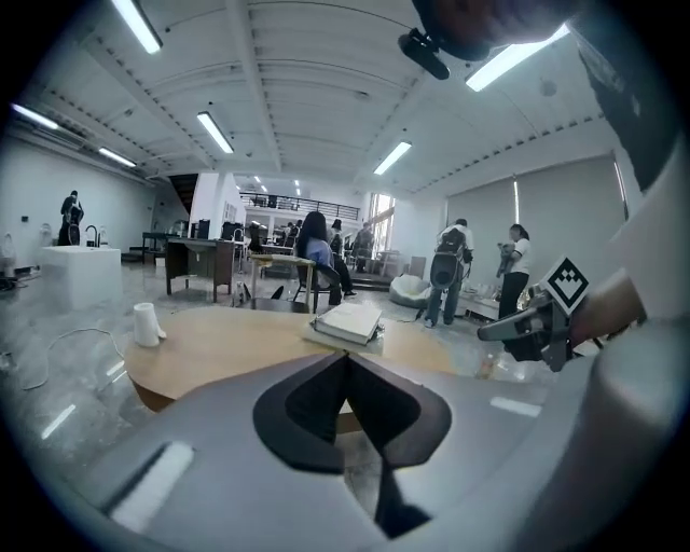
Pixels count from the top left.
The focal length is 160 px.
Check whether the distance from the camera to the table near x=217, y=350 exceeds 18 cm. Yes
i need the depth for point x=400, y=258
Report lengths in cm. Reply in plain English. Point x=400, y=258 appears at a camera distance of 497.1 cm.
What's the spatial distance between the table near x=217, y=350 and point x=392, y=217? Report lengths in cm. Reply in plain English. The estimated distance from point x=392, y=217 to the table near x=217, y=350 is 559.0 cm.
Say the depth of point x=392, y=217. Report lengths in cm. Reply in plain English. The distance from the camera to point x=392, y=217 is 514.5 cm.
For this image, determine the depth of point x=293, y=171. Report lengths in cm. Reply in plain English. Point x=293, y=171 is at a depth of 369.0 cm.
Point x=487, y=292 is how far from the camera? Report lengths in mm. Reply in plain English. The depth of point x=487, y=292 is 2290 mm.
